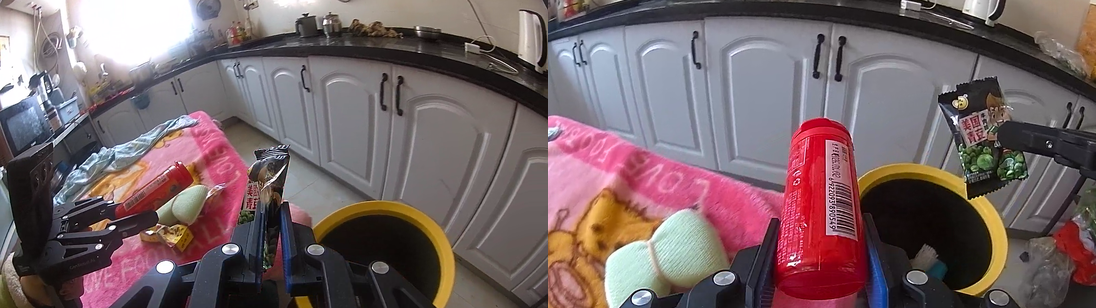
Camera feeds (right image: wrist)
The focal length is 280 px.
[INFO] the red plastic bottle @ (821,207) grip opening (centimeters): 3.1
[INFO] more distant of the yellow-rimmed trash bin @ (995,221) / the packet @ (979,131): yellow-rimmed trash bin
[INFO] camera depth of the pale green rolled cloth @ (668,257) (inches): 7.9
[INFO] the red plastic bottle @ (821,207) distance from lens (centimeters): 10.2
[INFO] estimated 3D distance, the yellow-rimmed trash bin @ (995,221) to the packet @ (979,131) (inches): 12.5
